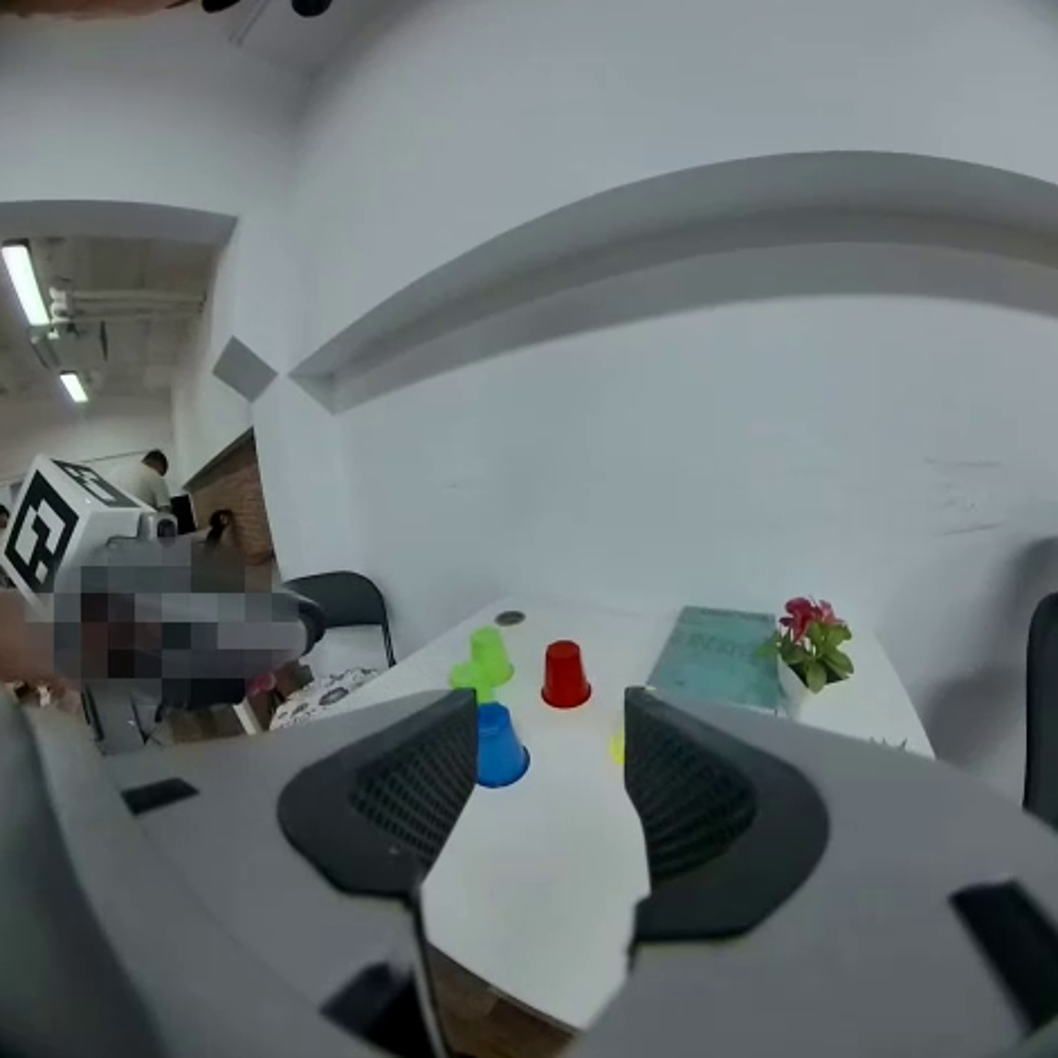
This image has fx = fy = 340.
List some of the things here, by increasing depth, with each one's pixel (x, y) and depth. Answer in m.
blue plastic cup: [502, 760], 0.320 m
potted flower plant: [807, 645], 0.328 m
green plastic cup: [468, 675], 0.413 m
red plastic cup: [567, 686], 0.437 m
teal book: [710, 652], 0.462 m
green plastic cup: [488, 650], 0.497 m
black chair: [349, 600], 1.026 m

